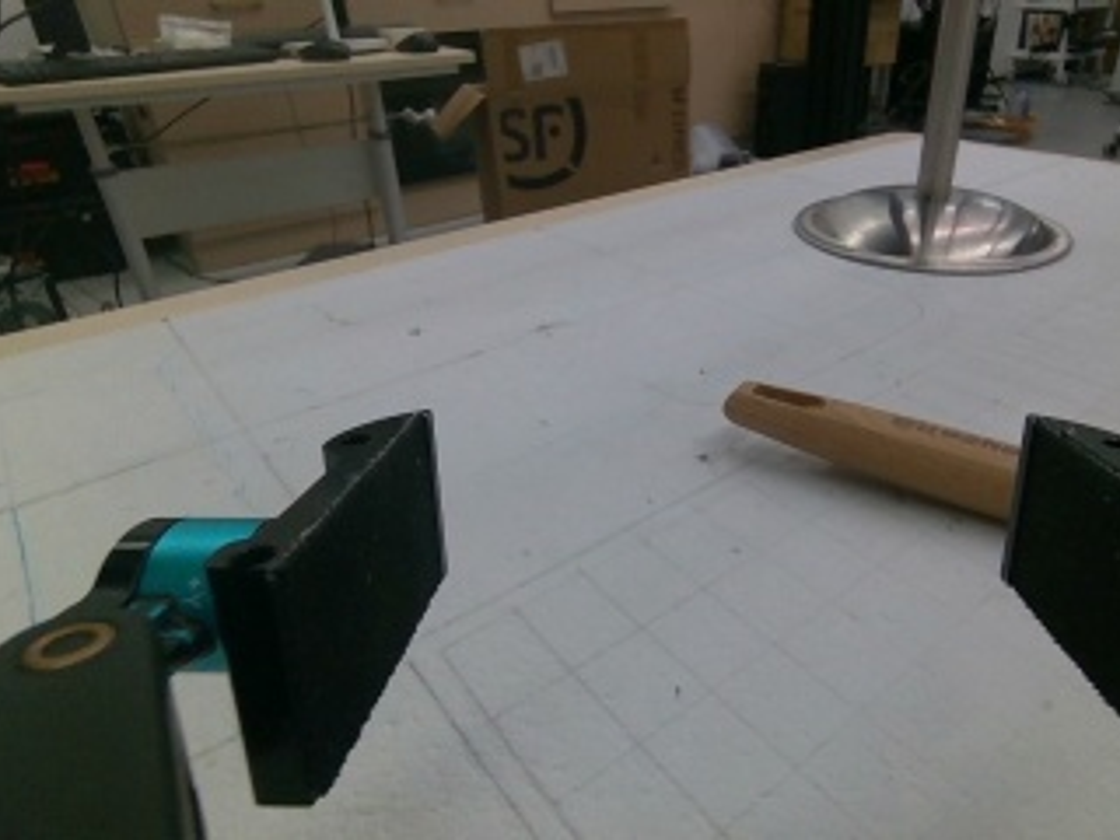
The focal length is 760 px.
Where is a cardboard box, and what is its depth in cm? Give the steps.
Location: (575, 110)
Edge pixels: (439, 127), (687, 112)
Size in pixels = √((687 - 439)² + (127 - 112)²) = 248 px
Actual size ≈ 62.8 cm
Depth = focal length × actual size / size in pixels = 760 × 62.8 / 248 = 192.5 cm
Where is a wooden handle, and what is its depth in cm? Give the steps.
Location: (943, 463)
Edge pixels: (862, 471), (881, 415)
Size in pixels = √((881 - 862)² + (471 - 415)²) = 59 px
Actual size ≈ 1.7 cm
Depth = focal length × actual size / size in pixels = 760 × 1.7 / 59 = 21.9 cm
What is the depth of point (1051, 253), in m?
0.386
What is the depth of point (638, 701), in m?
0.162
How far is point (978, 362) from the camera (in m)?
0.291
